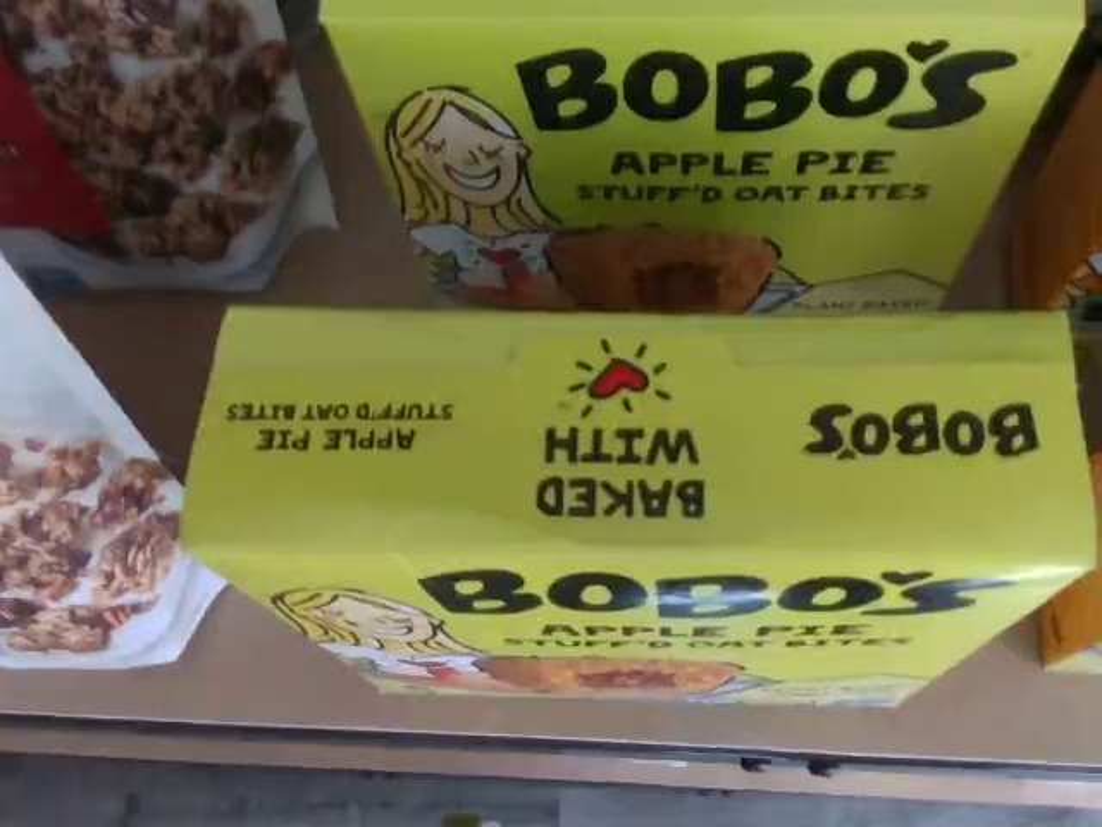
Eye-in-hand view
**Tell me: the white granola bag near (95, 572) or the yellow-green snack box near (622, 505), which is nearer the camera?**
The yellow-green snack box

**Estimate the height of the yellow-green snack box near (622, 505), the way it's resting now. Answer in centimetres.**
15.4 cm

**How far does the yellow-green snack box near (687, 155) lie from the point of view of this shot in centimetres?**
24.9 cm

